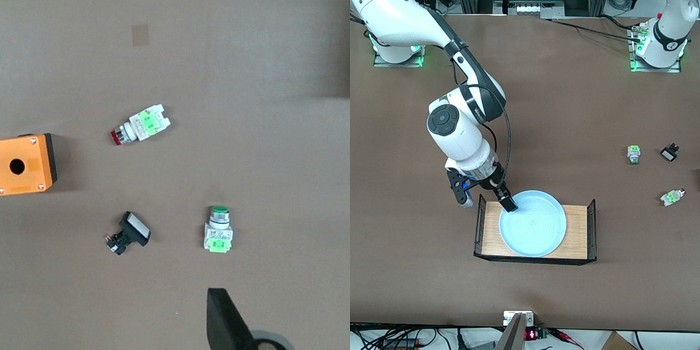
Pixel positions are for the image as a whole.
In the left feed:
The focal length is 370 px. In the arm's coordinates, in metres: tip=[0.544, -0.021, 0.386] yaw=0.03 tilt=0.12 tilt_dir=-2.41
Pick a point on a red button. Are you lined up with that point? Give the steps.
Red button: pixel (140, 125)
Where the gripper would land: (142, 155)
Error right in the image ≈ -0.001 m
Error up in the image ≈ 0.047 m
Image right, in the arm's axes = (cos(yaw), sin(yaw)) = (cos(0.03), sin(0.03)) = (1.000, 0.030)
Image up, in the arm's axes = (-sin(yaw), cos(yaw)) = (-0.030, 1.000)
Move = error right × image right + error up × image up = -0.001 × (1.000, 0.030) + 0.047 × (-0.030, 1.000) = (-0.002, 0.047) m
Target = tip + move = (0.544, -0.021) + (-0.002, 0.047) = (0.542, 0.026) m
Distance to move = √((-0.002)² + 0.047²) = 0.047 m
Lined up (within 0.02 m)? 0.047 ≥ 0.02, so no
